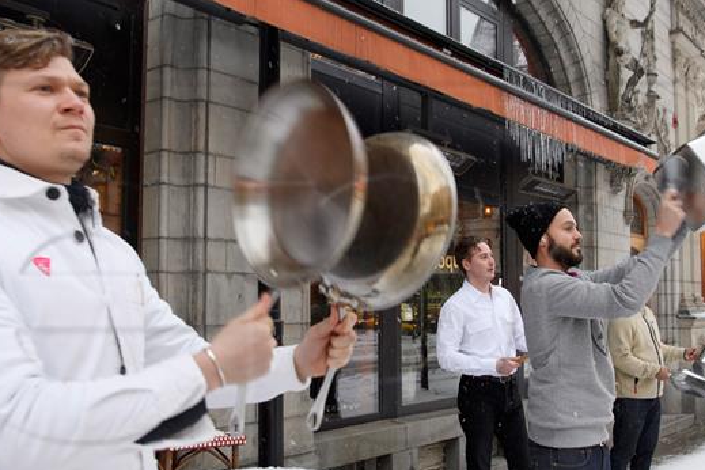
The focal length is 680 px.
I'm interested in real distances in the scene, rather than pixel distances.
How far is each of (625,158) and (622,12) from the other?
340 centimetres

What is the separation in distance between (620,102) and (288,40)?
6.23 m

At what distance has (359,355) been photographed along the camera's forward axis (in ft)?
19.5

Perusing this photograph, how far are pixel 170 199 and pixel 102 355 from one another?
297 cm

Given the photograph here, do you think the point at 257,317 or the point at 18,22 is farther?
the point at 18,22

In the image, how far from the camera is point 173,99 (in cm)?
418

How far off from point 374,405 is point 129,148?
3.11 m

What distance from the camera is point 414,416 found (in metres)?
6.29

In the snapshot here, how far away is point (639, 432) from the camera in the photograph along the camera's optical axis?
537 cm

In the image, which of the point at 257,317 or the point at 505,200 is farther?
the point at 505,200

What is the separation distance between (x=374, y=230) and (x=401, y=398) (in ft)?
17.6

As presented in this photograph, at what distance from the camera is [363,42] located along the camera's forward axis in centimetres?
422

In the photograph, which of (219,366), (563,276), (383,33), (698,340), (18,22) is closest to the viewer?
(219,366)

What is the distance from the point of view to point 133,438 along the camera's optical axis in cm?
102

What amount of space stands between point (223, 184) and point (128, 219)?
611 millimetres

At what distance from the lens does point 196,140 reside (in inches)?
163

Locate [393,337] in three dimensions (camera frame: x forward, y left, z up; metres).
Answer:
(6.27, -0.38, -0.95)

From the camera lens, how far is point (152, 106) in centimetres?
427

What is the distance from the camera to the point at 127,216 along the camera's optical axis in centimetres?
418

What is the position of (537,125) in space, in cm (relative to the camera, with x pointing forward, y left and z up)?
(585, -159, 94)

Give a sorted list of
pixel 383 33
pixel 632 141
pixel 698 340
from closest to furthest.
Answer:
1. pixel 383 33
2. pixel 632 141
3. pixel 698 340

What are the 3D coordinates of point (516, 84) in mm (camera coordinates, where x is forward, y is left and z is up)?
(6460, -1557, 1418)

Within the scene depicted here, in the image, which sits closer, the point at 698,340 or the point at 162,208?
the point at 162,208
